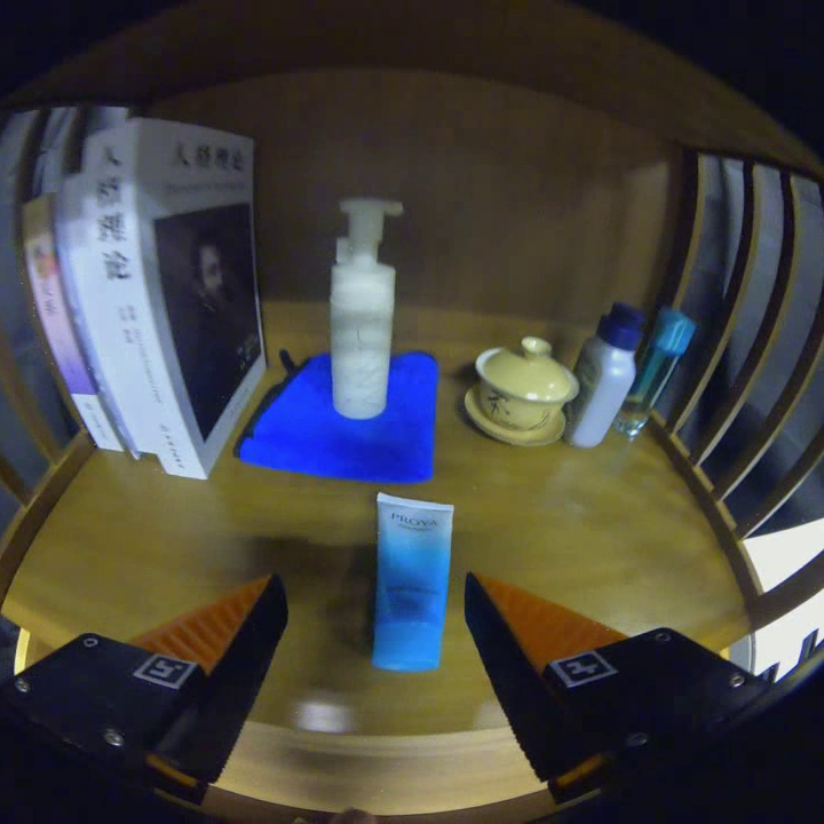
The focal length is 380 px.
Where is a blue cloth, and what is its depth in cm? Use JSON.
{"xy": [309, 442], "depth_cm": 25.3}
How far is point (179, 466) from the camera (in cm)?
23.9
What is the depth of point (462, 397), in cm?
33.9
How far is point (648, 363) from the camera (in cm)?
26.2
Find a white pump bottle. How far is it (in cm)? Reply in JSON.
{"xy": [359, 276], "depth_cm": 20.9}
